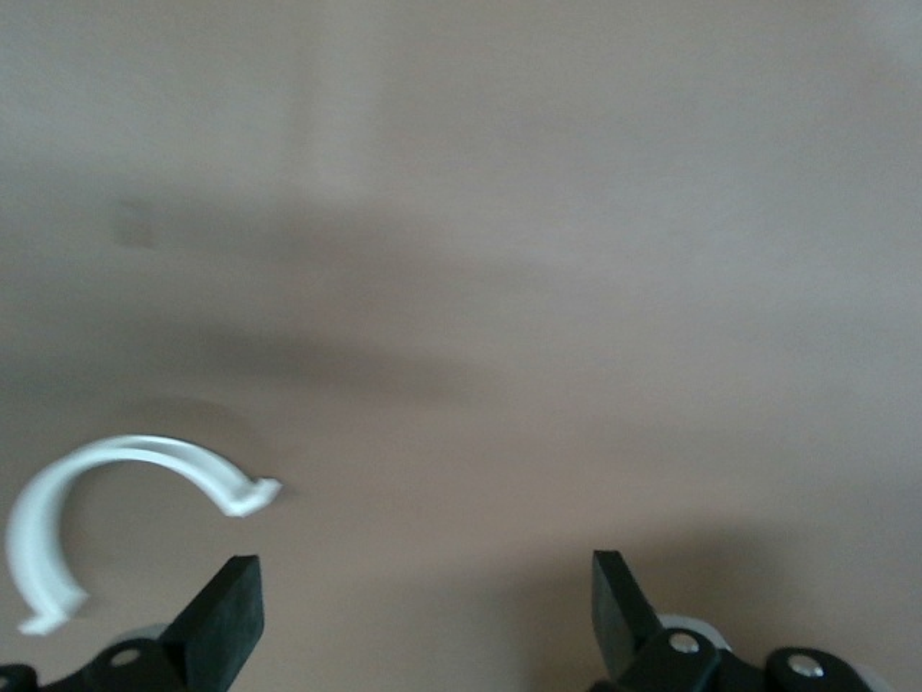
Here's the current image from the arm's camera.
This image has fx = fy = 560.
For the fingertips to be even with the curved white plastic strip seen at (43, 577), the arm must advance 21.7 cm.
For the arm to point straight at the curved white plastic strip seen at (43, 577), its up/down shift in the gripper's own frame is 11.7 cm down.
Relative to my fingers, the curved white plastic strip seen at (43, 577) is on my left.
